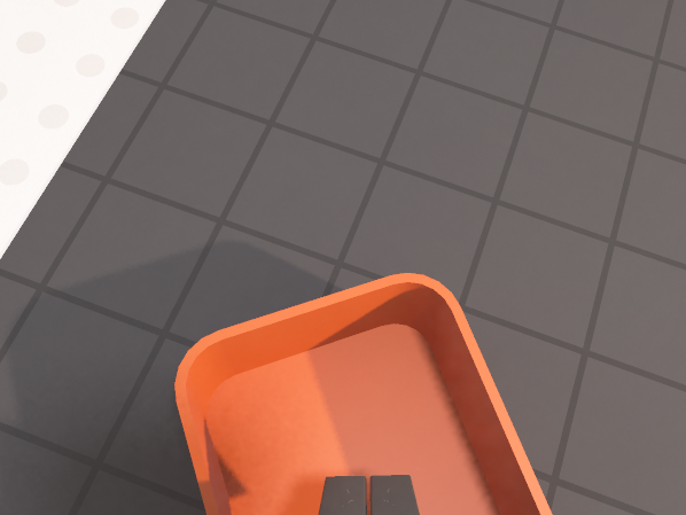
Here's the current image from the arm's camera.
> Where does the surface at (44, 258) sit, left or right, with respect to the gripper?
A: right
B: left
B
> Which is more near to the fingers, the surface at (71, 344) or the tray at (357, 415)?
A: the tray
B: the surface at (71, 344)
A
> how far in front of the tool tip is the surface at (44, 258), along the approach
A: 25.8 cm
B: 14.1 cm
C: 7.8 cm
C
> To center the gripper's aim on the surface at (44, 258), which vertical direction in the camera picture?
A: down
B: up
B
